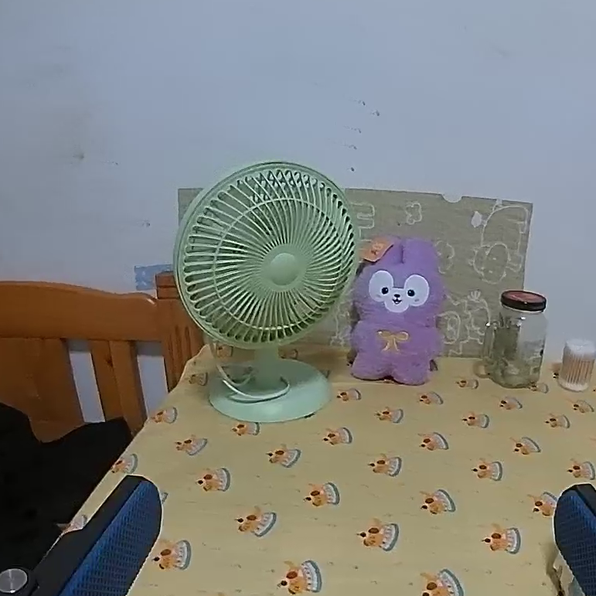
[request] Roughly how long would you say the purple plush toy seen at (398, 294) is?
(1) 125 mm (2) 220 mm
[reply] 2
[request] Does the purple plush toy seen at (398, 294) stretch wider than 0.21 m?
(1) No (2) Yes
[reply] 1
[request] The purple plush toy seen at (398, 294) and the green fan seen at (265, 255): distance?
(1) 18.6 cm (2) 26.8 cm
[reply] 2
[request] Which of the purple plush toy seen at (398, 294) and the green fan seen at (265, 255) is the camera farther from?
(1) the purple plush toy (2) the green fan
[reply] 1
